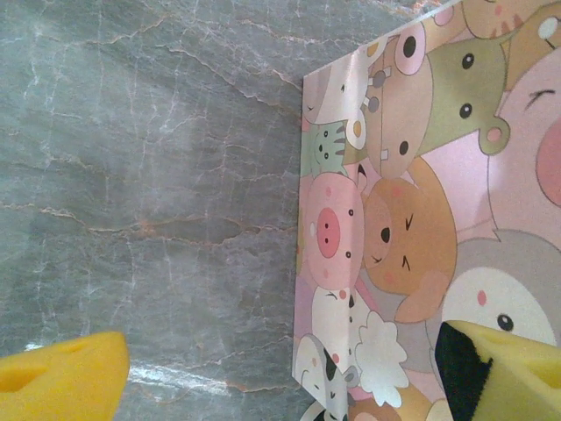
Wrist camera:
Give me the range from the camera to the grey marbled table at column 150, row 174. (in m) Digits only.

0.190

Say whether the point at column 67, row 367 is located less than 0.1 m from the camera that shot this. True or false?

true

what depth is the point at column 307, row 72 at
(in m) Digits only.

0.229

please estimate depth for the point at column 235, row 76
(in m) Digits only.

0.207

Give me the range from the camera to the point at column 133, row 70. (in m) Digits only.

0.181

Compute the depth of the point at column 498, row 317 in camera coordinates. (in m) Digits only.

0.110

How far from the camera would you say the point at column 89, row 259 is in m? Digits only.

0.180

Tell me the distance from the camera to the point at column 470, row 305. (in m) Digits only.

0.119

